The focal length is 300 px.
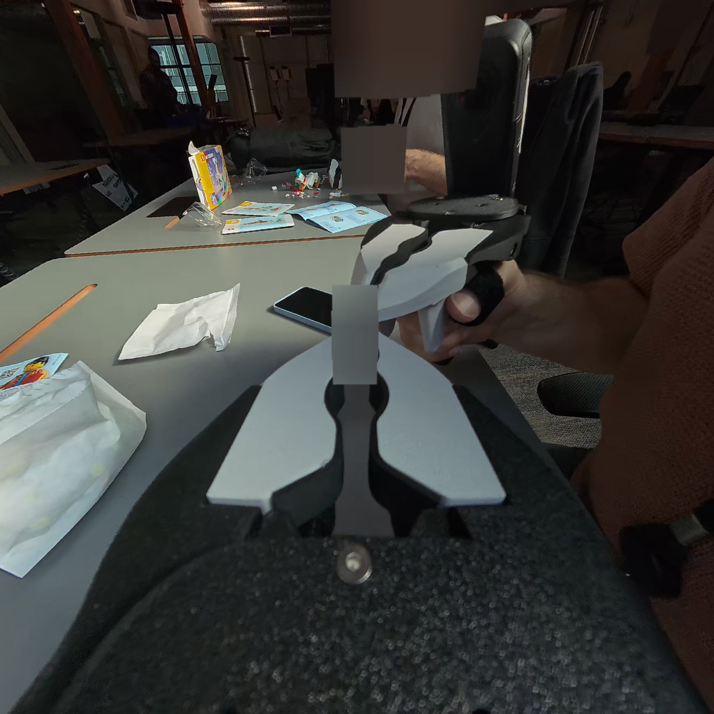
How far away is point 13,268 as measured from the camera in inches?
95.25

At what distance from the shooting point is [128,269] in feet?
1.905

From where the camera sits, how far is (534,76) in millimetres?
4355

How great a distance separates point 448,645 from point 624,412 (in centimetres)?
25.0

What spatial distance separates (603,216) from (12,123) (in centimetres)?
701.0

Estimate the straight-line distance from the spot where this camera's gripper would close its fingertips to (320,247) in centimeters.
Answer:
55.1

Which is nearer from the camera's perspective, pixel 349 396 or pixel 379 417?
pixel 379 417

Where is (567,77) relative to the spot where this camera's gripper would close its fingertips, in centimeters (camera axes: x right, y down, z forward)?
(58.2, -76.3, 68.5)

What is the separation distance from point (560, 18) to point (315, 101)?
3.684m

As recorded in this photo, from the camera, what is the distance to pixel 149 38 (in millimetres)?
4812

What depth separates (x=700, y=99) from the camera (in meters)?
3.178

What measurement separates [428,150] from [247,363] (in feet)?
2.592

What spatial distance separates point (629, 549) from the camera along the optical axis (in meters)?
0.169

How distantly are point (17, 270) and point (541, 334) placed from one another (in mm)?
3643

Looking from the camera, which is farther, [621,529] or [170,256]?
[170,256]

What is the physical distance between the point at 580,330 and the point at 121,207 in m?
4.625

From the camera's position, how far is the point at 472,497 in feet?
0.208

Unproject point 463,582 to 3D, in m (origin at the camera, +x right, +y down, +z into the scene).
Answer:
(0.017, 0.036, 0.047)

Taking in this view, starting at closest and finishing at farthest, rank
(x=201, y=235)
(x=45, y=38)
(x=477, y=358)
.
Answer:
(x=477, y=358) → (x=201, y=235) → (x=45, y=38)

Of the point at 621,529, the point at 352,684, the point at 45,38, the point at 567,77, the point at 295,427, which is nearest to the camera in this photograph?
the point at 352,684

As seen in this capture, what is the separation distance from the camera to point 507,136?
17.8 cm

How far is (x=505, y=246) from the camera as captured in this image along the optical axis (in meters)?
0.155

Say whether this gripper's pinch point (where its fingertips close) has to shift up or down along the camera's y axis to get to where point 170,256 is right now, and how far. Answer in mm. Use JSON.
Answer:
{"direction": "up", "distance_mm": 203}

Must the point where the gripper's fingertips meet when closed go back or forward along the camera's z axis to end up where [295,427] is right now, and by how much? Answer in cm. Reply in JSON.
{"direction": "back", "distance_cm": 6.4}

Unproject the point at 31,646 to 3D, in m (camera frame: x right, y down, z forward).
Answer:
(-0.183, 0.163, 0.168)

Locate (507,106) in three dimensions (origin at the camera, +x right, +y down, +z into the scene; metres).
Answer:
(0.084, -0.139, 0.166)

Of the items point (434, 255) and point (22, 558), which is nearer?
point (434, 255)
